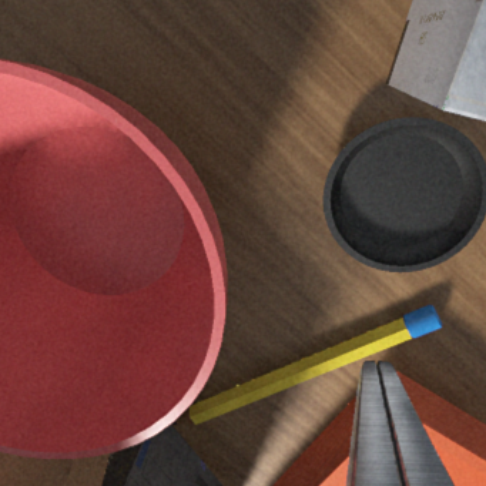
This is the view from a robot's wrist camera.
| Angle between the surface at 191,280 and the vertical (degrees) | 29 |
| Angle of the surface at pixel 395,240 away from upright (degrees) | 88 |
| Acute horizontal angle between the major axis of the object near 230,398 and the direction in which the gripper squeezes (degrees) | 31 |
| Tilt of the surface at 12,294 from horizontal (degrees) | 59 |
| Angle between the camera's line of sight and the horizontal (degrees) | 65 |
